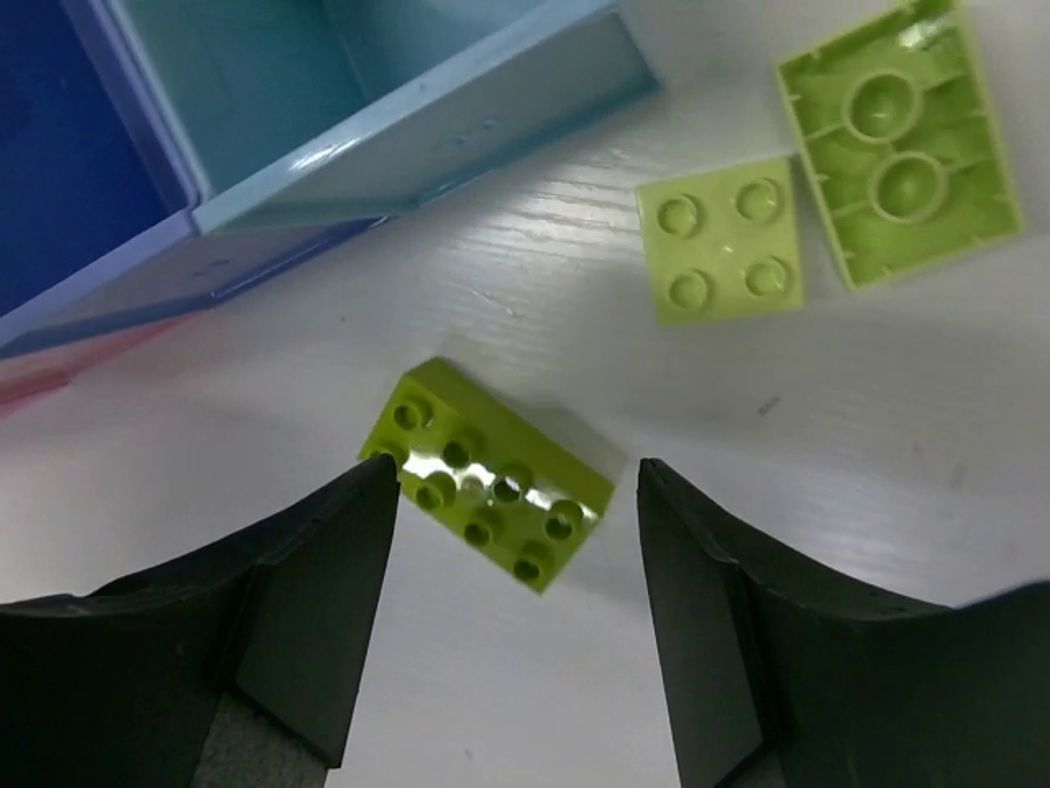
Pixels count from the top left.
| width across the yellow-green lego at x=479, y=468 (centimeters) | 3.5 |
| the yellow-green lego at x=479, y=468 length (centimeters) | 6.1 |
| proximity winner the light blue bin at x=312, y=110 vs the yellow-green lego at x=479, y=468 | light blue bin |
